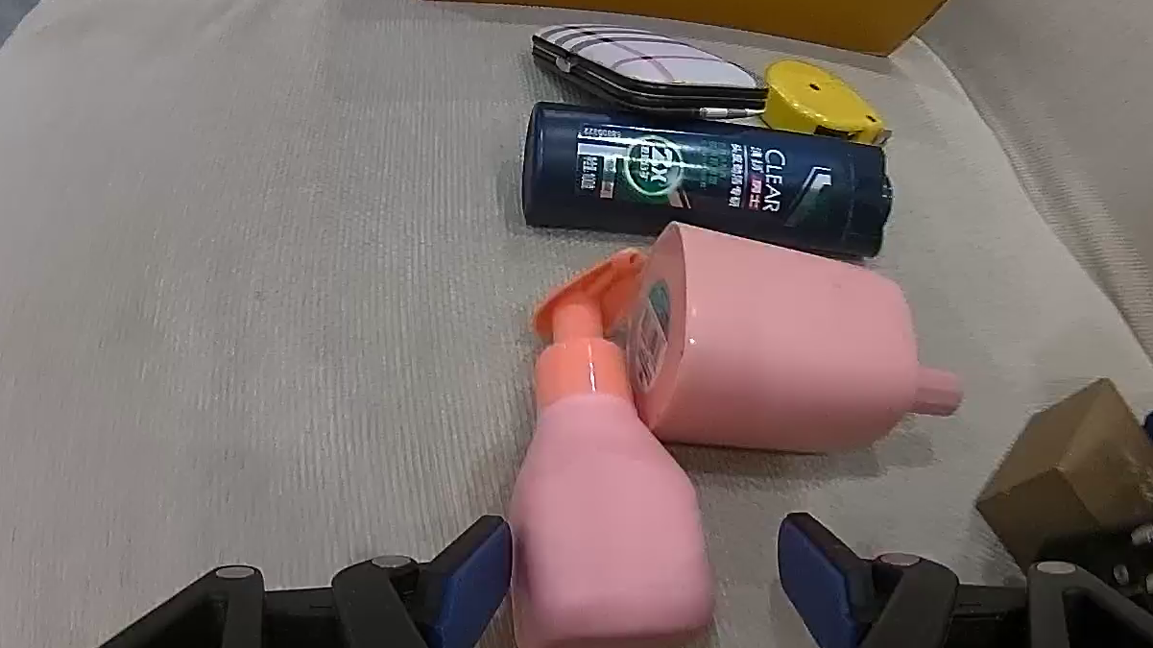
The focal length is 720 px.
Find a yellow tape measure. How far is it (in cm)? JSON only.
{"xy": [820, 98], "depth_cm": 30.1}
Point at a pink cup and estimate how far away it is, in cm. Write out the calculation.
Position in the image: (786, 352)
Opposite edges: (764, 450), (811, 255)
Apparent span = √((811 − 764)² + (450 − 255)²) = 201 px
Actual span ≈ 5.6 cm
Distance from the camera = focal length × actual span / apparent span = 720 × 5.6 / 201 = 20.1 cm
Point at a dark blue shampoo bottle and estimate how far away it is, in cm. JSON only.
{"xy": [705, 180], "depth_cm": 23.8}
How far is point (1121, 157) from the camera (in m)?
0.352
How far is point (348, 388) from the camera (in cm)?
19.5
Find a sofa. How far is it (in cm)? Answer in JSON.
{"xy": [189, 256], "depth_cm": 20.2}
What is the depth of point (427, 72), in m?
0.276
